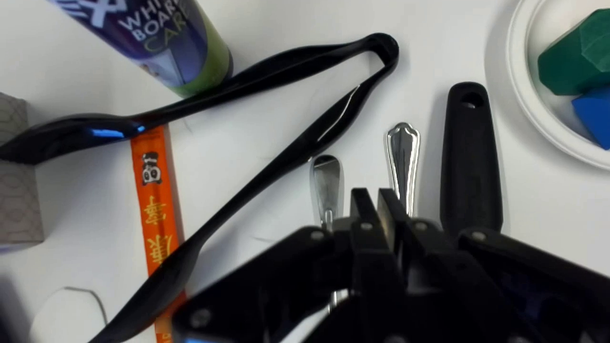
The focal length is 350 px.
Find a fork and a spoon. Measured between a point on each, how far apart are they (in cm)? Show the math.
Fork: at (403, 152), depth ≈ 24.2 cm
Spoon: at (327, 185), depth ≈ 24.4 cm
Gap across the image ≈ 5.7 cm
Depth gap = 24.4 - 24.2 = 0.2 cm
Straight-line distance = sqrt(gap across the image^2 + depth gap^2) = sqrt(5.7^2 + 0.2^2) = 5.7 cm
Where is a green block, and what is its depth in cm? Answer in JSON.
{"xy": [576, 55], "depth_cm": 20.7}
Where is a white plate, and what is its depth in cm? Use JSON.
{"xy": [518, 71], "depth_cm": 23.3}
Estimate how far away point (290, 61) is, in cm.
23.1
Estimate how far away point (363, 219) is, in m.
0.135
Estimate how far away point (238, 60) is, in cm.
25.7
